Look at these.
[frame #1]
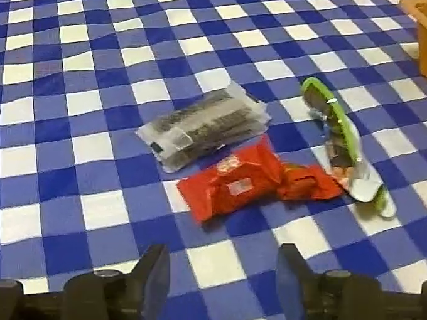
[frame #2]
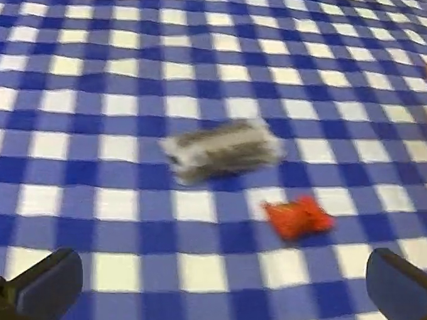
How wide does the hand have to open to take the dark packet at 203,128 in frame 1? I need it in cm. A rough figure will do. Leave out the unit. 4
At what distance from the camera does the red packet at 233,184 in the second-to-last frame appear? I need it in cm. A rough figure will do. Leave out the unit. 29
